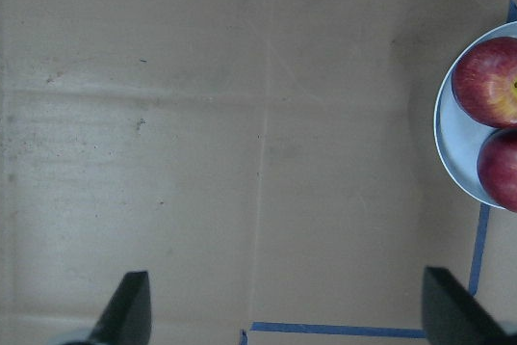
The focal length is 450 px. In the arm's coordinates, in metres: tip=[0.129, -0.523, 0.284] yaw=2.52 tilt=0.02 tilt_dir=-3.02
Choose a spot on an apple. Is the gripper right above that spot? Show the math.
Apple: pixel (504, 79)
Going straight down, the gripper lands at: (260, 153)
Error right in the picture ≈ 0.201 m
Error up in the picture ≈ 0.070 m
Picture right, in the arm's axes = (cos(yaw), sin(yaw)) = (cos(2.52), sin(2.52)) = (-0.813, 0.582)
Picture up, in the arm's axes = (-sin(yaw), cos(yaw)) = (-0.582, -0.813)
Move = error right * picture right + error up * picture up = 0.201 * (-0.813, 0.582) + 0.070 * (-0.582, -0.813) = (-0.204, 0.060) m
Goal = tip + move = (0.129, -0.523) + (-0.204, 0.060) = (-0.075, -0.463) m
Length of the move = sqrt((-0.204)^2 + 0.060^2) = 0.213 m
Lined up (within 0.02 m)? 0.213 >= 0.02, so no
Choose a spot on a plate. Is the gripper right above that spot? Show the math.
Plate: pixel (461, 137)
Going straight down, the gripper lands at: (260, 153)
Error right in the picture ≈ 0.199 m
Error up in the picture ≈ 0.013 m
Picture right, in the arm's axes = (cos(yaw), sin(yaw)) = (cos(2.52), sin(2.52)) = (-0.813, 0.582)
Picture up, in the arm's axes = (-sin(yaw), cos(yaw)) = (-0.582, -0.813)
Move = error right * picture right + error up * picture up = 0.199 * (-0.813, 0.582) + 0.013 * (-0.582, -0.813) = (-0.169, 0.105) m
Goal = tip + move = (0.129, -0.523) + (-0.169, 0.105) = (-0.040, -0.418) m
Length of the move = sqrt((-0.169)^2 + 0.105^2) = 0.199 m
Lined up (within 0.02 m)? 0.199 >= 0.02, so no
